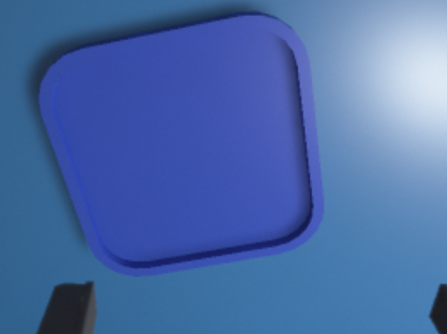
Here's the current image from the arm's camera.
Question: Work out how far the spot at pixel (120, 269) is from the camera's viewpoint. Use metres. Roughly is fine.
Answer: It's 0.35 metres away.

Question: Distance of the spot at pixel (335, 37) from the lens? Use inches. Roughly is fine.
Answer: Somewhere near 11 inches.

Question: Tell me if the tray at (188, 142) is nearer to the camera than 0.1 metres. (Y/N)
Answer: N.

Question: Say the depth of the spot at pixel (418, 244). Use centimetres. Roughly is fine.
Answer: Roughly 37 centimetres from the viewpoint.

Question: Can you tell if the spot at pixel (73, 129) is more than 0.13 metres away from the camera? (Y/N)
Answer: Y.

